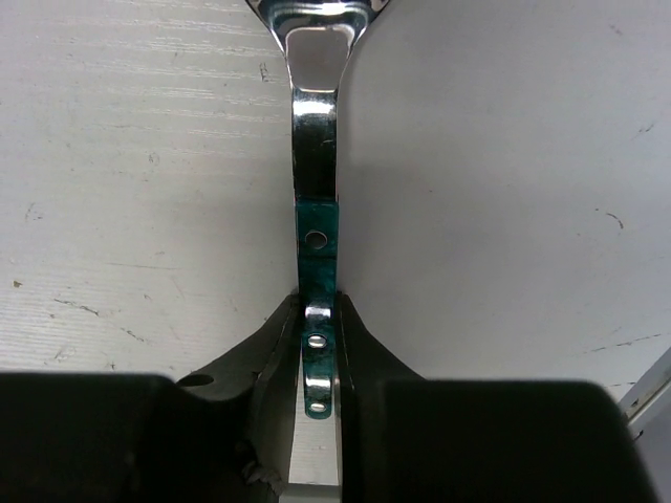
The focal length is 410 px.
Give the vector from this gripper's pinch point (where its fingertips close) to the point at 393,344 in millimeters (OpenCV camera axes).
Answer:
(29, 18, 15)

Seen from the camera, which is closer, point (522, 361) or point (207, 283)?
point (207, 283)

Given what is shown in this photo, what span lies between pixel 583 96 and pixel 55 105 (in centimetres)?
13.6

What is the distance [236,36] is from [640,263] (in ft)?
0.471

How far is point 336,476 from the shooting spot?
0.239 meters

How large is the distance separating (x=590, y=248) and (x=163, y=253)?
141 millimetres

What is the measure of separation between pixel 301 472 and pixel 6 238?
0.188 m

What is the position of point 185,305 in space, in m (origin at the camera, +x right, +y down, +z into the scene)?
(-0.055, 0.018, 0.151)

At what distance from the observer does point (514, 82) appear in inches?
3.98

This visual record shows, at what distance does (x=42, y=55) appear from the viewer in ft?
0.320

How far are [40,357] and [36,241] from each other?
66mm

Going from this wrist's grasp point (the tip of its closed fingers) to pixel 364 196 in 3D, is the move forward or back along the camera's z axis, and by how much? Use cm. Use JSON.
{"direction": "back", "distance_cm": 2.9}

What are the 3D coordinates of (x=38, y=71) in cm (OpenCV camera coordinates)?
(-7.3, -4.6, 10.0)

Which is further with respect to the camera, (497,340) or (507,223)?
(497,340)

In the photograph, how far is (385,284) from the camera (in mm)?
144

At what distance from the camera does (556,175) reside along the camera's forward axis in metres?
0.117

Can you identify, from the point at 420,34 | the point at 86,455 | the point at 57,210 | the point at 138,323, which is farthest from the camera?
the point at 138,323

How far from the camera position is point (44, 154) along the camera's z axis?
0.114 metres

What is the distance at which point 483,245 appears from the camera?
133 millimetres

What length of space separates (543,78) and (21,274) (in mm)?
174

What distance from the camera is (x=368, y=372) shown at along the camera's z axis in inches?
3.09

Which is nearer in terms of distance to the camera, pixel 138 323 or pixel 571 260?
pixel 571 260

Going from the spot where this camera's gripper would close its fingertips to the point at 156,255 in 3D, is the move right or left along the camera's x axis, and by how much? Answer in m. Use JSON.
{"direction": "left", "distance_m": 0.053}

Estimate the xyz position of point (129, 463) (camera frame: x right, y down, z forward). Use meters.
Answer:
(-0.016, 0.016, 0.031)

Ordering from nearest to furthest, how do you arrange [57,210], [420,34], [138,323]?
[420,34]
[57,210]
[138,323]

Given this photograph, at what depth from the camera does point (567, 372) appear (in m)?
0.175

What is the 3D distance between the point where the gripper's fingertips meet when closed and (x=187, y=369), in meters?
0.070
